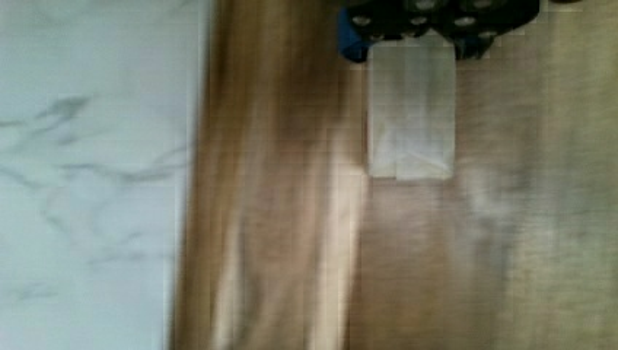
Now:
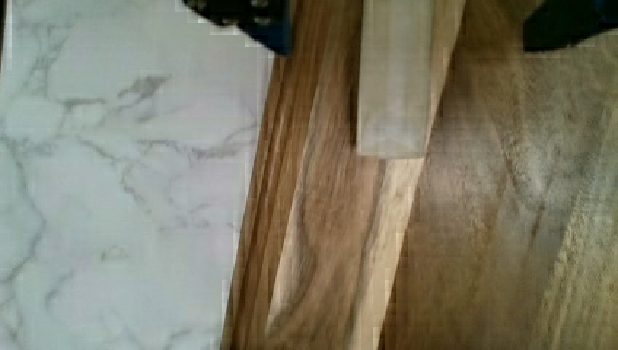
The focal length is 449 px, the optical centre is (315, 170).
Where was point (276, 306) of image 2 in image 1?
[218, 342]
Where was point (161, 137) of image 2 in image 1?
[85, 161]
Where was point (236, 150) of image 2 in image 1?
[168, 173]
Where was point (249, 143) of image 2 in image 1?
[181, 166]
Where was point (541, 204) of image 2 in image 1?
[490, 220]
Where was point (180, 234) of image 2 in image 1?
[109, 267]
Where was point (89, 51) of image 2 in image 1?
[3, 69]
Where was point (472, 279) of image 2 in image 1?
[424, 302]
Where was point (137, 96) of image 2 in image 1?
[57, 119]
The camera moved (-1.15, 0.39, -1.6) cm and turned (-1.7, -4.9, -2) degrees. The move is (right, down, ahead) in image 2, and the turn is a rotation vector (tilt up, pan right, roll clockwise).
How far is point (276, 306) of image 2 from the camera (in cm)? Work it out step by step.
In image 1: (218, 342)
Lens distortion: small
Without the rotation = (218, 342) rotated by (1.7, 4.9, 2) degrees = (253, 322)
Parallax in x = 253 - 276 = -23 px
Pixels from centre = 253 - 315 = -62 px
Depth = (focal length * move right - pixels from centre * move ahead) / parallax = (449 * (-1.15) - (-62) * (-1.6)) / (-23) = (-516.35 - 99.2) / (-23) = -615.55 / (-23) = 26.8 cm
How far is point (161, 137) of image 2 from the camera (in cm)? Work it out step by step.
In image 1: (85, 161)
Lens distortion: small
Without the rotation = (85, 161) rotated by (1.7, 4.9, 2) degrees = (132, 141)
Parallax in x = 132 - 161 = -29 px
Pixels from centre = 132 - 315 = -183 px
Depth = (focal length * move right - pixels from centre * move ahead) / parallax = (449 * (-1.15) - (-183) * (-1.6)) / (-29) = (-516.35 - 292.8) / (-29) = -809.15 / (-29) = 27.9 cm
